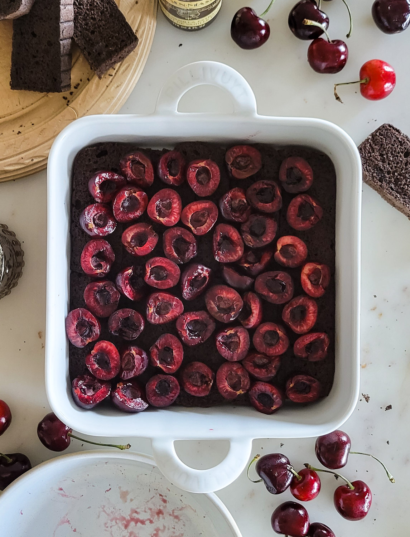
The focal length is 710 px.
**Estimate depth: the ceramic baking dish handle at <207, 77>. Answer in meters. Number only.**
0.451

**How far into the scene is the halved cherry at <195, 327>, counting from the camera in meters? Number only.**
0.490

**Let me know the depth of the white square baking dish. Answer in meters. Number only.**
0.473

